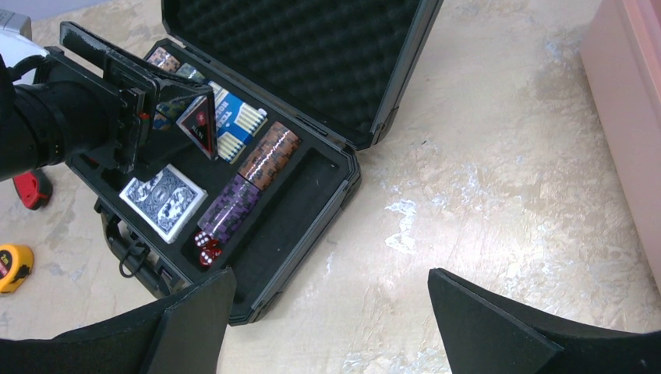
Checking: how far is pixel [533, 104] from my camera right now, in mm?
373 mm
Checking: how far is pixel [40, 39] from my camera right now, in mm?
581 mm
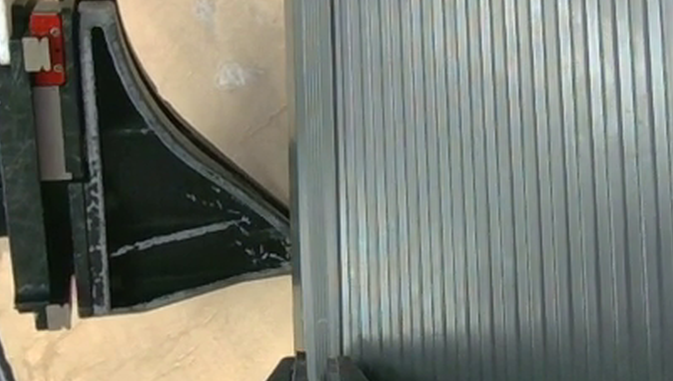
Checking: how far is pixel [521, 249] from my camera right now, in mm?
130 mm
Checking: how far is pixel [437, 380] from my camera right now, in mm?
136 mm
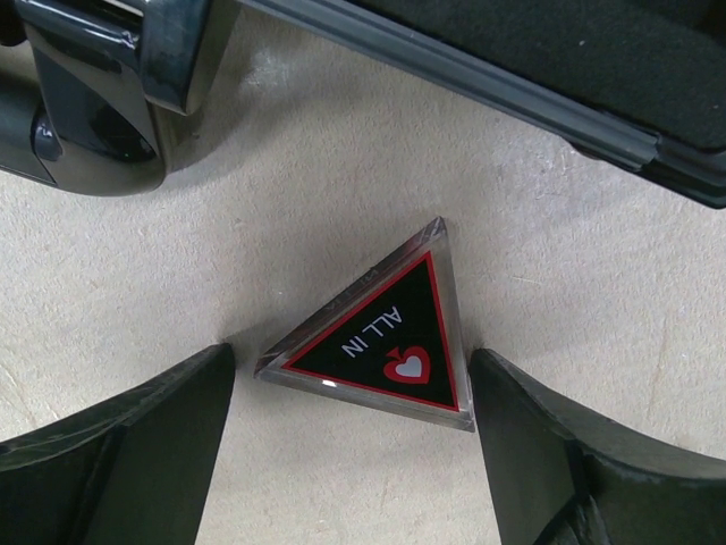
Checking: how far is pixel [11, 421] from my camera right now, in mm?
167 mm
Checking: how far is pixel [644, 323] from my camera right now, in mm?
144 mm
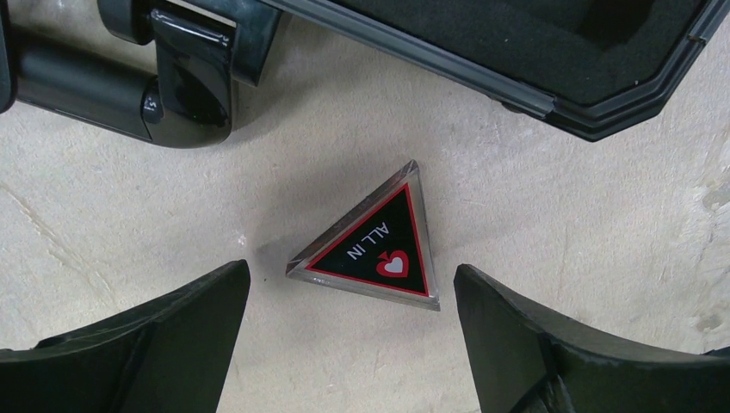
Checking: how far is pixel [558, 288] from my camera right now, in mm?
179 mm
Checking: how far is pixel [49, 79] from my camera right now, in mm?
104 mm
